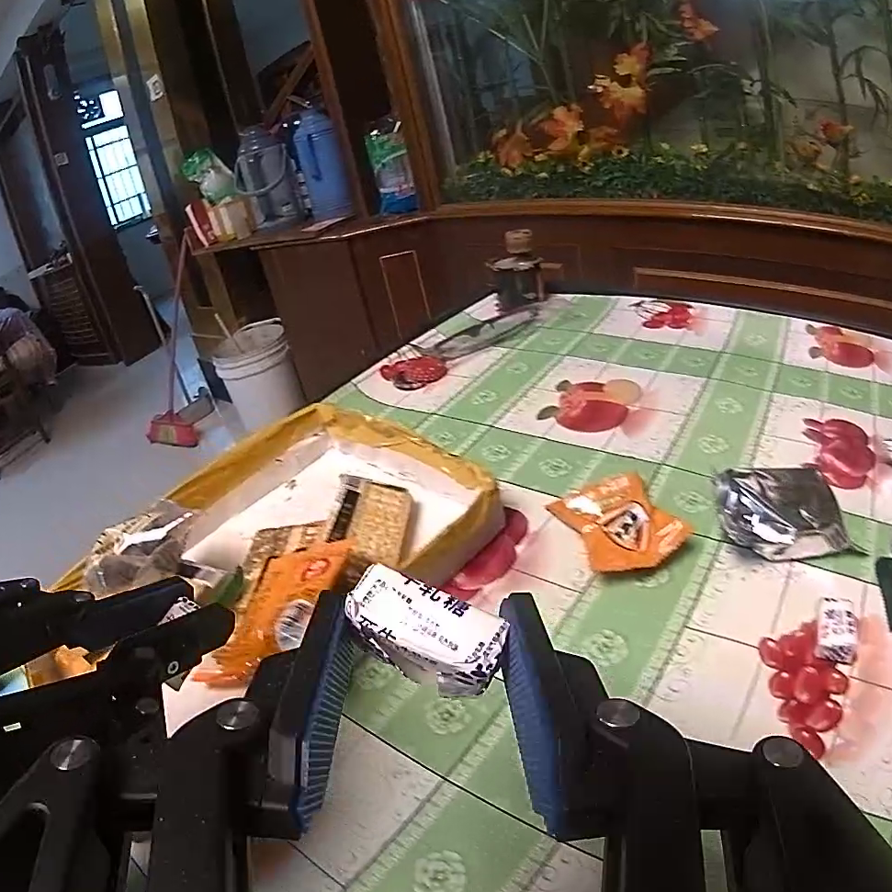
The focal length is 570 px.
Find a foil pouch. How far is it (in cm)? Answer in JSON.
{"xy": [772, 511], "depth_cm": 26.9}
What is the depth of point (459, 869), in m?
0.185
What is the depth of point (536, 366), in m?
0.519
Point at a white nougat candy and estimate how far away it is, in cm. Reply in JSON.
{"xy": [445, 643], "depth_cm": 10.5}
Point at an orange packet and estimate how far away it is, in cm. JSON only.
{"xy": [624, 532], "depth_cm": 30.1}
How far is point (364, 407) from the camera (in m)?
0.513
